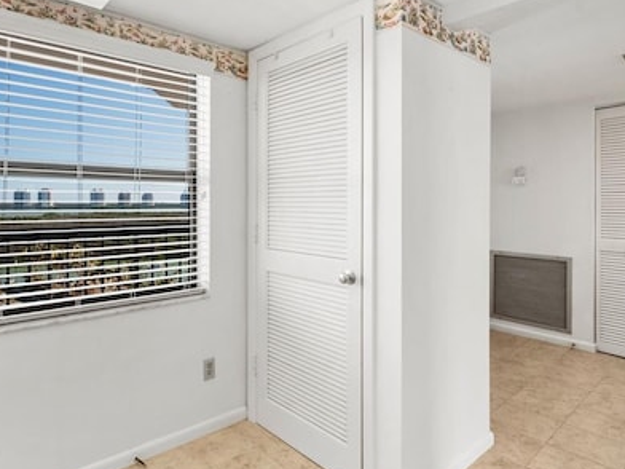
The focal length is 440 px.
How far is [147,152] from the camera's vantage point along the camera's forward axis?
2.20 meters

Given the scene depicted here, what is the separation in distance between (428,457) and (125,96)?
2.25m

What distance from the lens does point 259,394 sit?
2655 millimetres

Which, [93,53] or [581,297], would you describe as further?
[581,297]

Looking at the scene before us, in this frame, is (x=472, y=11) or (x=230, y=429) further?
(x=230, y=429)

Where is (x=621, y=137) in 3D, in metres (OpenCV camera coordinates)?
(2.59, -0.84, 4.10)

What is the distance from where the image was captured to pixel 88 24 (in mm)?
1912

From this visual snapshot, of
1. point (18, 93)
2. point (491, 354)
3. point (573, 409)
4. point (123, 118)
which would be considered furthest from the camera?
point (491, 354)

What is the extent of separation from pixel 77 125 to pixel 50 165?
0.23 metres

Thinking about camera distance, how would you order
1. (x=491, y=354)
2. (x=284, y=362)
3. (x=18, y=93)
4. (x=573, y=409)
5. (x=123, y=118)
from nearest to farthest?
(x=18, y=93)
(x=123, y=118)
(x=284, y=362)
(x=573, y=409)
(x=491, y=354)

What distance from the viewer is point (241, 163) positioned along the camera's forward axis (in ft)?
8.53

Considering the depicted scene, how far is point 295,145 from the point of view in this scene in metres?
2.34

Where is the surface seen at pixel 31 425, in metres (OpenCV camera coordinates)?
(-1.25, 0.84, 1.83)

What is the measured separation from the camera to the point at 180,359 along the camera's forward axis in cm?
239

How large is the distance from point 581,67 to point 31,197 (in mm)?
3437

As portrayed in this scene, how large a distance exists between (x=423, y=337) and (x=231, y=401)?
1.26 metres

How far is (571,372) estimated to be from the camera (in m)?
3.81

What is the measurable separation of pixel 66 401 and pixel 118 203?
0.96 metres

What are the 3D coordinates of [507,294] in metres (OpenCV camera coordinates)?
(1.96, 0.60, 4.85)

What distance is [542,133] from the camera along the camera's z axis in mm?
4462

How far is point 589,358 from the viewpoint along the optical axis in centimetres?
417

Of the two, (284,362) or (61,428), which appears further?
(284,362)

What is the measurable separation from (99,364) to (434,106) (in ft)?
6.56
